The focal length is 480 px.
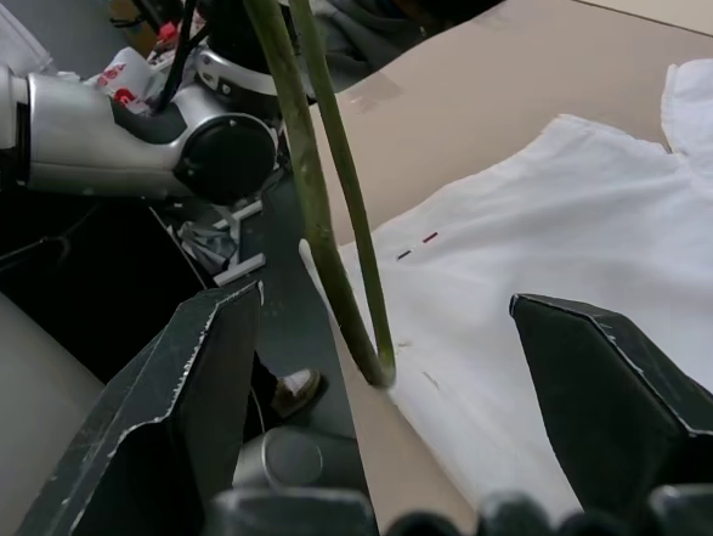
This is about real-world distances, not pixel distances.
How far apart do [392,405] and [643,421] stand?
0.24 m

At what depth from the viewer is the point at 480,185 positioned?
1.319ft

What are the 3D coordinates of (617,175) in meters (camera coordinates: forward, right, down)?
(0.343, 0.186, -0.066)

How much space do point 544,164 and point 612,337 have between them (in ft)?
1.13

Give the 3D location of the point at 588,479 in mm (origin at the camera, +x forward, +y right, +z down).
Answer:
(76, 37, 34)

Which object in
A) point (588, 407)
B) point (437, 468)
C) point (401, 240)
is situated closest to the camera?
point (588, 407)

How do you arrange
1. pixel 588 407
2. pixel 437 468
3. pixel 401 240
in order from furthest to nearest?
pixel 401 240 → pixel 437 468 → pixel 588 407

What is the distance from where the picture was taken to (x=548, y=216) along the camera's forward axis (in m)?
0.35

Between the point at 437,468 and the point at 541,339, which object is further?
the point at 437,468

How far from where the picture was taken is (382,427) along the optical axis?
293mm

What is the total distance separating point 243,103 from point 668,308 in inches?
10.88

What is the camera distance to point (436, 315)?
333 millimetres

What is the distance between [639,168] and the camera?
0.34m

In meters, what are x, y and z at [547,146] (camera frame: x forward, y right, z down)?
(0.398, 0.157, -0.101)

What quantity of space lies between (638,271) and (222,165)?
0.870 feet

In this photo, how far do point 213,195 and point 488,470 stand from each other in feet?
0.77

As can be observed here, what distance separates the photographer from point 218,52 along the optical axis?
11.39 inches

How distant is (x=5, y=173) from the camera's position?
27.3 centimetres

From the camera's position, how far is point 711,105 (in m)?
0.35

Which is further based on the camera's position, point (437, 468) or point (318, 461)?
point (318, 461)

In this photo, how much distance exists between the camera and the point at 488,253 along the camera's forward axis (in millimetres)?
349

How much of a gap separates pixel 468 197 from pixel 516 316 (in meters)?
0.31
